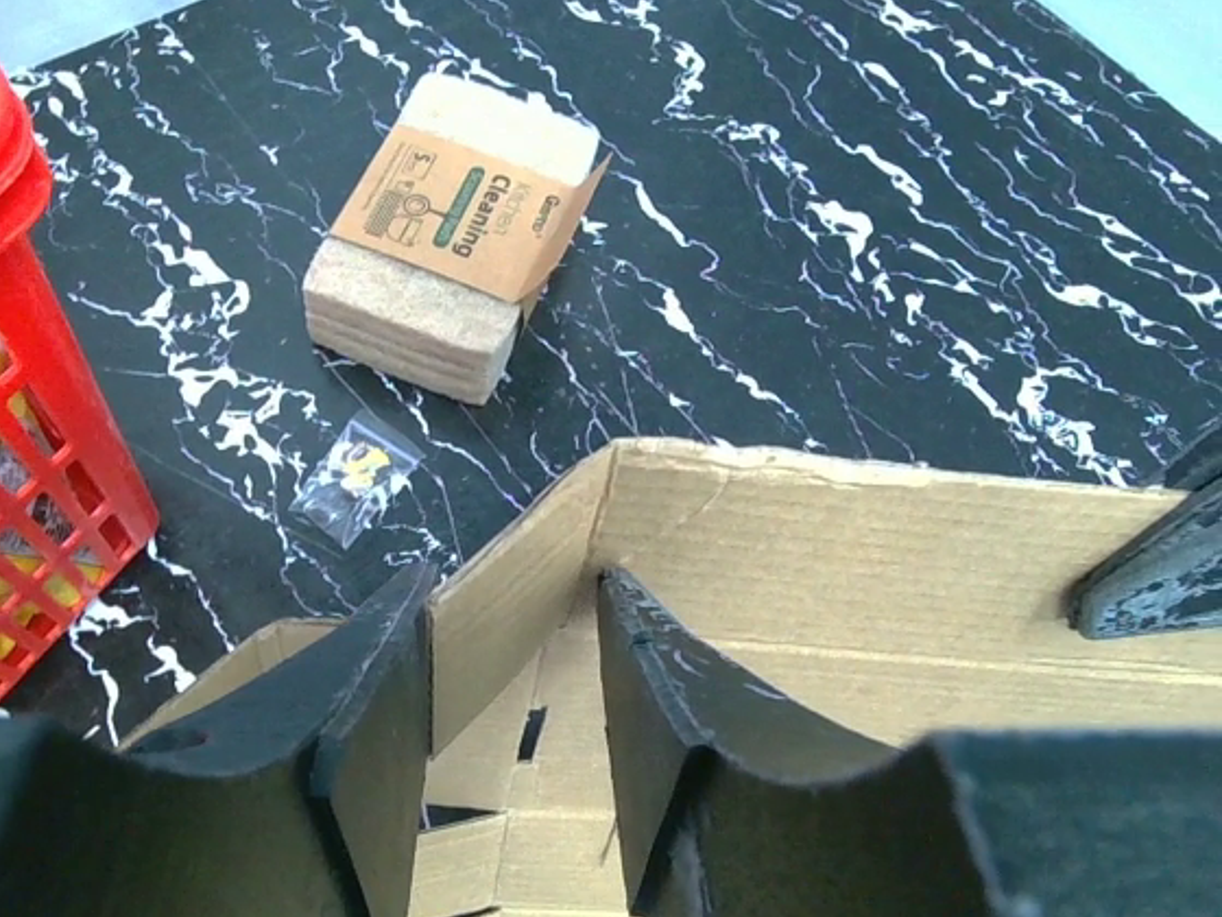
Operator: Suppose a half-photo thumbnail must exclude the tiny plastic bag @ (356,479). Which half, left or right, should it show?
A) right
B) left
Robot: A
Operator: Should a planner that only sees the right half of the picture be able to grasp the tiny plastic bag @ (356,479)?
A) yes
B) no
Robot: B
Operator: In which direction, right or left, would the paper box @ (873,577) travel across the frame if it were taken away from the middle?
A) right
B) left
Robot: A
